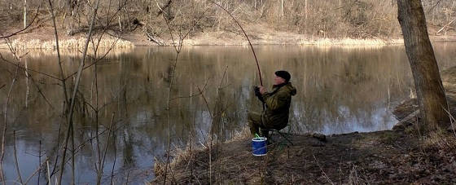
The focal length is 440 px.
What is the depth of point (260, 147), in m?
5.133
